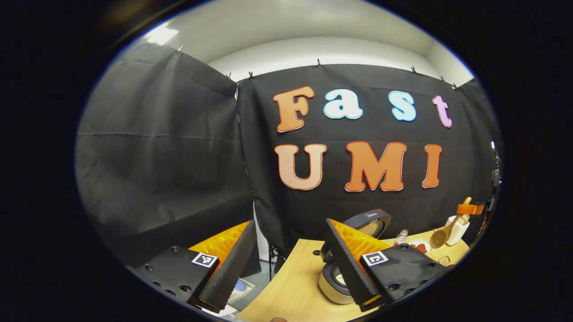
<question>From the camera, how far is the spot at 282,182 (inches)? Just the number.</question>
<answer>34.3</answer>
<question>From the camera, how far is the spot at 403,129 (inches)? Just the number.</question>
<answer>23.2</answer>
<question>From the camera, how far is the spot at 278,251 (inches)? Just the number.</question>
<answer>39.5</answer>
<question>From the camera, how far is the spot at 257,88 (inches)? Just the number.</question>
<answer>35.1</answer>
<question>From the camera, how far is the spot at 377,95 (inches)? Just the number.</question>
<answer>25.0</answer>
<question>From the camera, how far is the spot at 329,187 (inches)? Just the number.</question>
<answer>29.5</answer>
